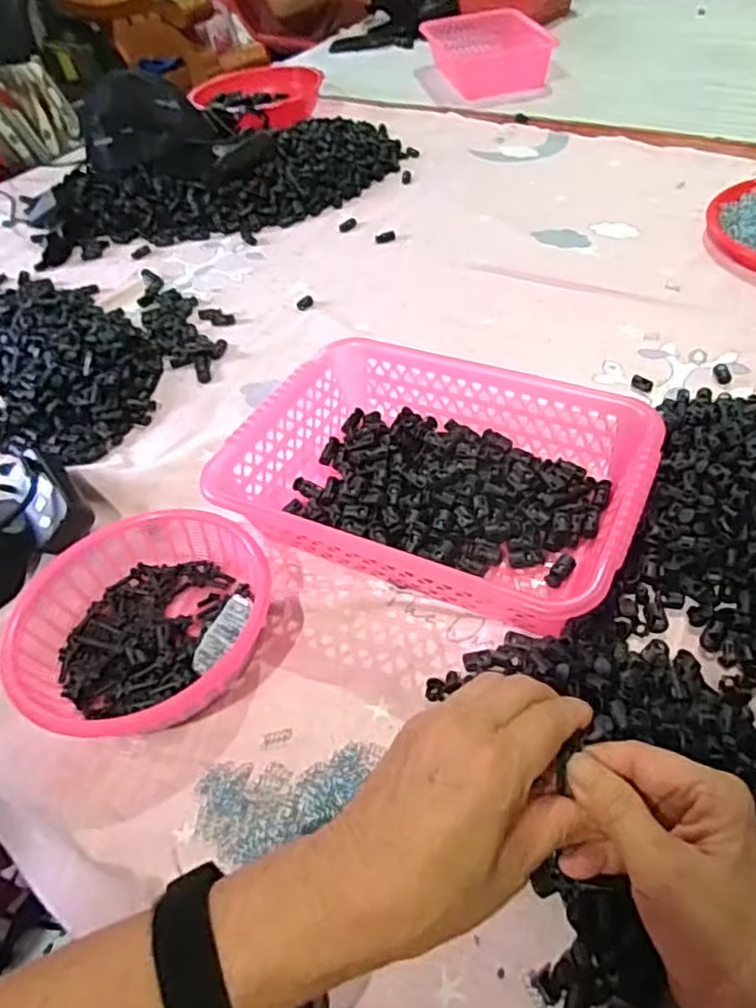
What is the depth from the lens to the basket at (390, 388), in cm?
53.5
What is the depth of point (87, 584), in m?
0.446
